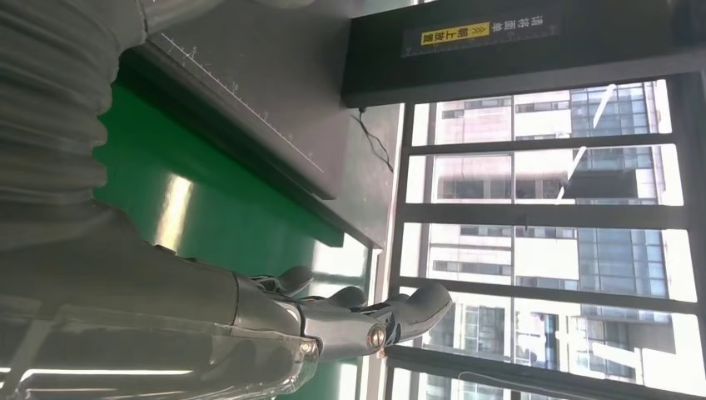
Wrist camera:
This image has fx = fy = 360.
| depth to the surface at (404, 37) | 52.7 cm |
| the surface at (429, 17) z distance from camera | 51.9 cm |
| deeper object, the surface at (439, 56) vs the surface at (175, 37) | The surface at (439, 56) |
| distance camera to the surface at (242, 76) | 34.2 cm |
